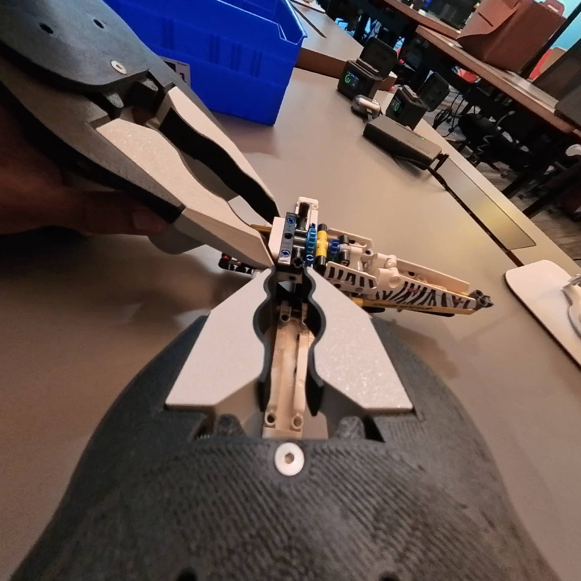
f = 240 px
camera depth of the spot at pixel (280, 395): 15.5 centimeters
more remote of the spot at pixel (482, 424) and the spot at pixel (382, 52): the spot at pixel (382, 52)
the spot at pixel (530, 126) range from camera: 125.7 centimeters
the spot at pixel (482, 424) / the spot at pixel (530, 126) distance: 179.1 centimeters
